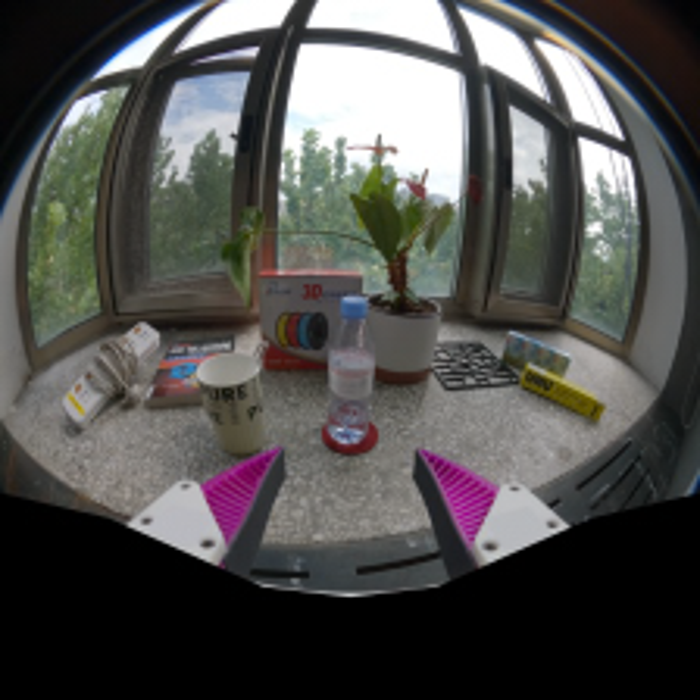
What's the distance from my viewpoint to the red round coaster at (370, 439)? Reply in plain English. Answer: The camera depth at the red round coaster at (370, 439) is 410 mm.
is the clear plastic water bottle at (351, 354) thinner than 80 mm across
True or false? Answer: true
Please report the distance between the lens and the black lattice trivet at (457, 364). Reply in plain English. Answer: The camera sees the black lattice trivet at (457, 364) at a depth of 662 mm.
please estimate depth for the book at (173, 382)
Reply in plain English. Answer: Seen from the camera, the book at (173, 382) lies at a depth of 466 mm.
